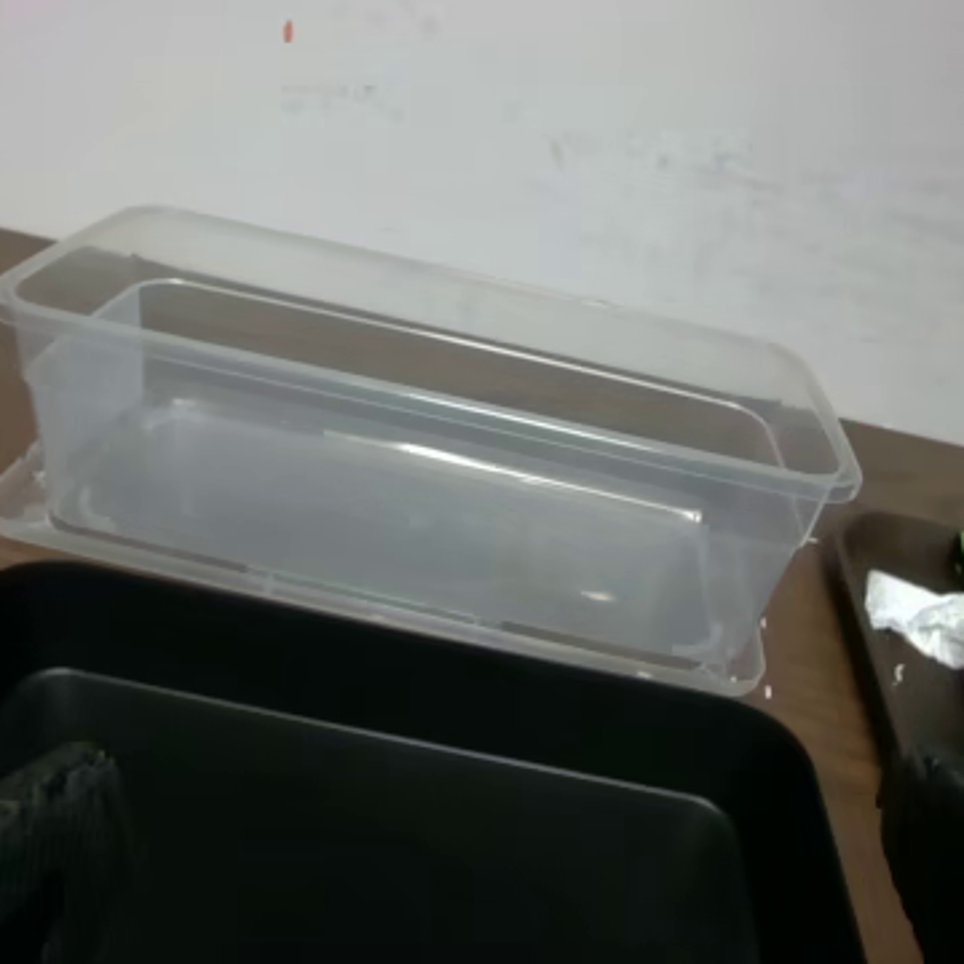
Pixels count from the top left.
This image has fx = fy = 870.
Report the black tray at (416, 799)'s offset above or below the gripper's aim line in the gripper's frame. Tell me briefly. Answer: You'd move 142 mm down.
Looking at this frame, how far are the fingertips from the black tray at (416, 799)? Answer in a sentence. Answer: From the fingertips, the distance to the black tray at (416, 799) comes to 199 mm.
